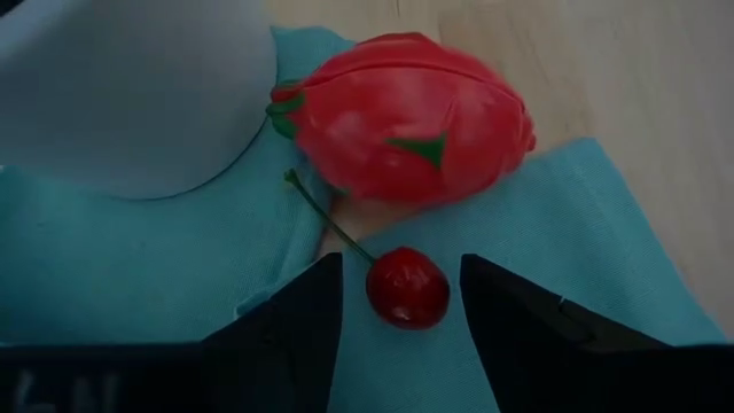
| the larger red fruit at [400, 121] grip opening | 5.3 centimetres |
| object width the tiny red cherry at [408, 286] | 2.5 centimetres |
